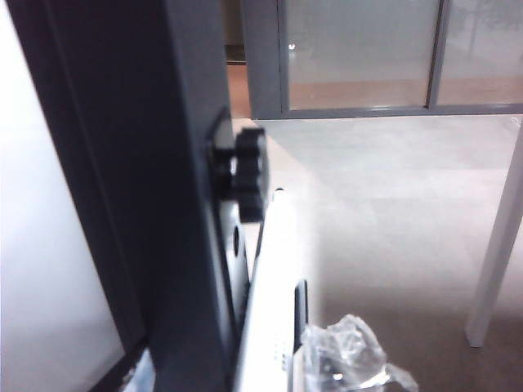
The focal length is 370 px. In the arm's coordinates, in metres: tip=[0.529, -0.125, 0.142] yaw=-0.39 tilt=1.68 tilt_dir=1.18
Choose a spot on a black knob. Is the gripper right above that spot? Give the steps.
Black knob: pixel (246, 173)
Going straight down, the gripper lands at: (231, 339)
Error right in the picture: about 0.007 m
Error up in the picture: about 0.004 m
Picture right, in the arm's axes = (cos(yaw), sin(yaw)) = (cos(-0.39), sin(-0.39)) = (0.925, -0.380)
Picture up, in the arm's axes = (-sin(yaw), cos(yaw)) = (0.380, 0.925)
Move = error right * picture right + error up * picture up = 0.007 * (0.925, -0.380) + 0.004 * (0.380, 0.925) = (0.008, 0.001) m
Target = tip + move = (0.529, -0.125) + (0.008, 0.001) = (0.537, -0.124) m
Length of the move = sqrt(0.008^2 + 0.001^2) = 0.008 m
Lined up (within 0.02 m)? 0.008 < 0.02, so yes
